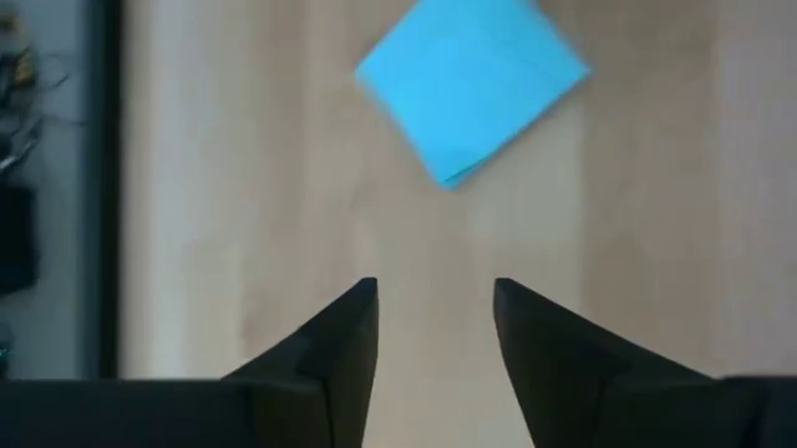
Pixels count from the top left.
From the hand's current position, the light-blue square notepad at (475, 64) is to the right.
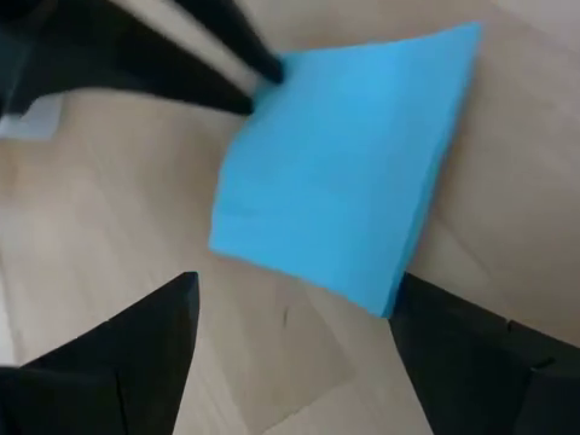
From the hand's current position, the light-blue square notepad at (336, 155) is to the right.
